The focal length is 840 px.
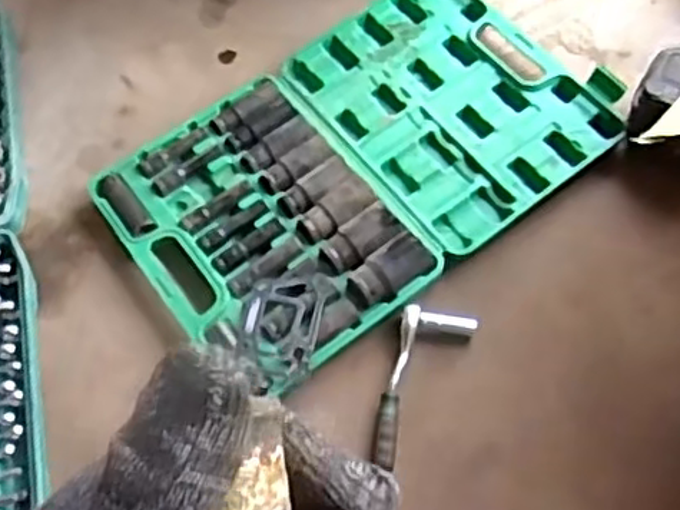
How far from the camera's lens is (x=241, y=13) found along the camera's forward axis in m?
0.973

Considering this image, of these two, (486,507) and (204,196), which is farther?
(204,196)

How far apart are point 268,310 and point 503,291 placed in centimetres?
21.6

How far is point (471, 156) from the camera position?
84.0 centimetres

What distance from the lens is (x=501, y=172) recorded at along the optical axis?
82.7 cm

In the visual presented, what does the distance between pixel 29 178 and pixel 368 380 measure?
41.8 cm

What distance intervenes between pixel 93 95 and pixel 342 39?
28.4 cm

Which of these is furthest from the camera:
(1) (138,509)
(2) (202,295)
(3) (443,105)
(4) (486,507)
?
(3) (443,105)

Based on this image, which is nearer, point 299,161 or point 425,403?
point 425,403

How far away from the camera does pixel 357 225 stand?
79.0 centimetres

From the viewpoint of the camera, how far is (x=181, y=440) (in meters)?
0.187

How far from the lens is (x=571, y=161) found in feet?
2.702

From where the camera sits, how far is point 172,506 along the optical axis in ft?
0.611

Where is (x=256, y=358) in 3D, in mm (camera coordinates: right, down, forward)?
(-74, 91, 749)

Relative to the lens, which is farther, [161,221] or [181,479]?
[161,221]

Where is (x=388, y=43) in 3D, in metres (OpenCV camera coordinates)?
(0.052, -0.229, 0.907)

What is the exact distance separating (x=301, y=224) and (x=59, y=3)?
17.59 inches

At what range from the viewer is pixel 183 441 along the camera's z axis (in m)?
0.187

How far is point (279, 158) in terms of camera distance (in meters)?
0.841

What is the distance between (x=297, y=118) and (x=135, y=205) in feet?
0.604

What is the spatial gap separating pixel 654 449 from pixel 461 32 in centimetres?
46.4

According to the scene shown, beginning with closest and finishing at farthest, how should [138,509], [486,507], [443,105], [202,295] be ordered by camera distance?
[138,509], [486,507], [202,295], [443,105]

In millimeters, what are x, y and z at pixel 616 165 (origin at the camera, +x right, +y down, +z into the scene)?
(276, -90, 846)
